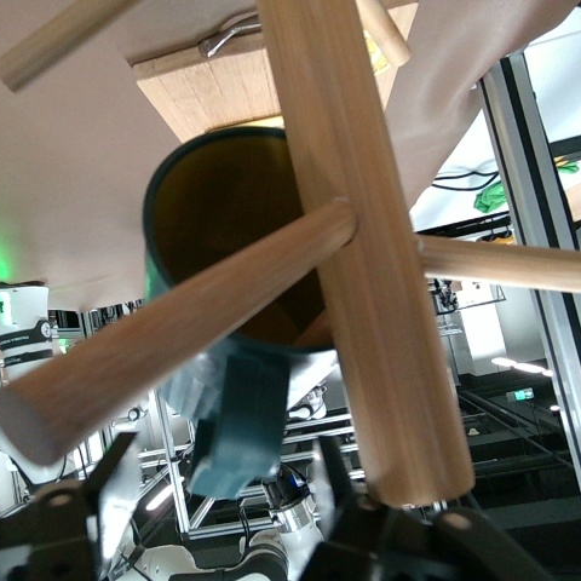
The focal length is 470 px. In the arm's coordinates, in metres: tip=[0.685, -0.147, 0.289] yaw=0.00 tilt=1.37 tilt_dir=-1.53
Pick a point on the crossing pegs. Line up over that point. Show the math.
Crossing pegs: pixel (354, 246)
Spot straight below the gripper: (176, 241)
Offset right in the image ≈ 0.047 m
Offset up in the image ≈ 0.064 m
Image right, in the arm's axes = (cos(yaw), sin(yaw)) = (cos(0.00), sin(0.00)) = (1.000, 0.000)
Image up, in the arm's axes = (-sin(yaw), cos(yaw)) = (0.000, 1.000)
Move = offset right × image right + offset up × image up = 0.047 × (1.000, 0.000) + 0.064 × (0.000, 1.000) = (0.047, 0.064) m
Target = tip + move = (0.685, -0.147) + (0.047, 0.064) = (0.732, -0.083) m
Distance to move = √(0.047² + 0.064²) = 0.079 m
Lined up to begin with (within 0.02 m)? 0.079 ≥ 0.02, so no
